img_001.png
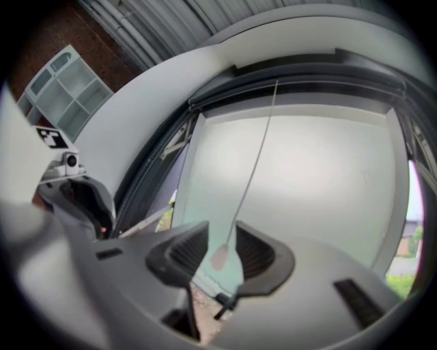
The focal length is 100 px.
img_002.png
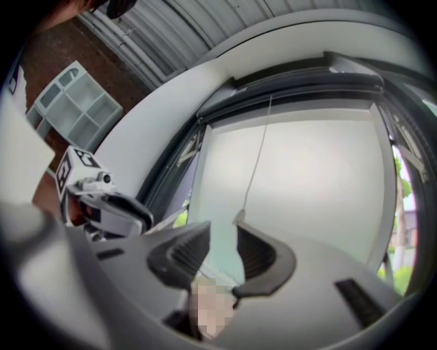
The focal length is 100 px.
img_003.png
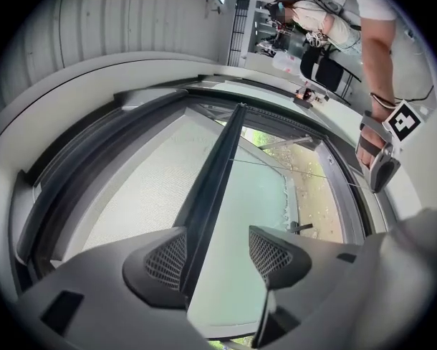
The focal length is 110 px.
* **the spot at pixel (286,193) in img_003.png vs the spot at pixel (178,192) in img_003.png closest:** the spot at pixel (178,192) in img_003.png
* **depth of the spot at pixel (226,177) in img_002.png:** 18.4 inches
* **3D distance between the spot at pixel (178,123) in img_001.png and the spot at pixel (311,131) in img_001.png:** 19.8 inches
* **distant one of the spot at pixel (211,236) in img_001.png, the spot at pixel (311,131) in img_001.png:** the spot at pixel (211,236) in img_001.png
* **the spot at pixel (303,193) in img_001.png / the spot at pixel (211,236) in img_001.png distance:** 13.5 inches
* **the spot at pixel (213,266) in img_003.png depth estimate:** 9.9 inches
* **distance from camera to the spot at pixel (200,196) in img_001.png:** 17.0 inches
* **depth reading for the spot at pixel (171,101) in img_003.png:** 15.2 inches
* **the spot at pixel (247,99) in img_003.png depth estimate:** 17.9 inches
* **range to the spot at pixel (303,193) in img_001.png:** 8.8 inches
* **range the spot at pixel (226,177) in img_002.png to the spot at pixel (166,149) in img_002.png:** 12.9 inches
